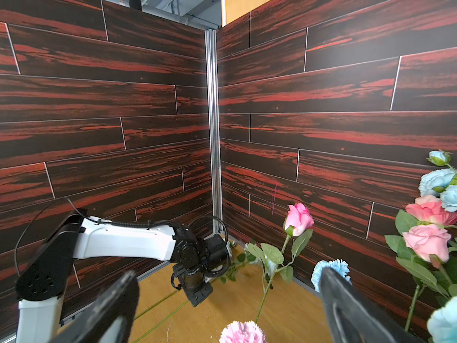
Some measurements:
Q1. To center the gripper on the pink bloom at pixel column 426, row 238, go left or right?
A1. The pink bloom at pixel column 426, row 238? right.

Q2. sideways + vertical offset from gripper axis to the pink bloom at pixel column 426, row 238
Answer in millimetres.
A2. Go 321 millimetres to the right and 142 millimetres down.

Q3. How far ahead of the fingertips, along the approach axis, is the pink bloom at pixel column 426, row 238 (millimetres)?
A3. Around 169 millimetres to go.

